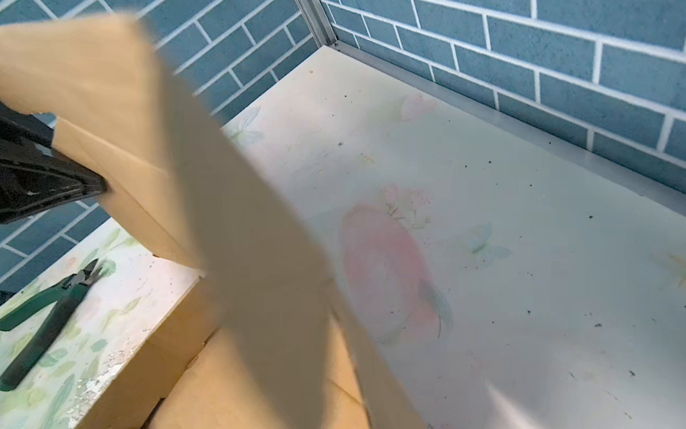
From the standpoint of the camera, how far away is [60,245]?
719mm

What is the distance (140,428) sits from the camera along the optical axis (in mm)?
339

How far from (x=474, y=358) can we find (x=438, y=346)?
0.099 feet

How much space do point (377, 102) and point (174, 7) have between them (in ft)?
1.228

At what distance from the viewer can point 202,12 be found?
668 mm

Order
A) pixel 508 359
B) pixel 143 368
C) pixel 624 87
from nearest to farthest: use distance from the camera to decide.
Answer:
pixel 508 359 → pixel 624 87 → pixel 143 368

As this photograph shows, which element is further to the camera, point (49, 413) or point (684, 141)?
point (49, 413)

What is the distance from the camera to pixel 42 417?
0.442 metres

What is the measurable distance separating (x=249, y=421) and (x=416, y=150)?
313 millimetres

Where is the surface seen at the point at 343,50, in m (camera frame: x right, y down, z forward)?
(0.009, -0.284, 0.708)

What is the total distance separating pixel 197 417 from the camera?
12.75 inches

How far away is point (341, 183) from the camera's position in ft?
1.468

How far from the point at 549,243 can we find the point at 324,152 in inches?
12.44

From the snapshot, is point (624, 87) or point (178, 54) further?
point (178, 54)

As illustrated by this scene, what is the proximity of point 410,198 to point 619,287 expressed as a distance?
0.677 ft

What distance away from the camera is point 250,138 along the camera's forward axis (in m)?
0.623

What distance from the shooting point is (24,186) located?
30.7 cm

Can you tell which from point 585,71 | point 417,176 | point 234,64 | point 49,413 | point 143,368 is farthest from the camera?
point 234,64

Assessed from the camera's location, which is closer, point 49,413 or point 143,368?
point 143,368

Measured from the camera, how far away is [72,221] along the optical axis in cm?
71.2

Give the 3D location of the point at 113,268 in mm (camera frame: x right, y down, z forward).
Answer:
(-332, 79, 570)

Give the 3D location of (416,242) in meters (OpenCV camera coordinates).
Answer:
(0.074, 0.027, 0.341)

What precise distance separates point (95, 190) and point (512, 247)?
1.098ft
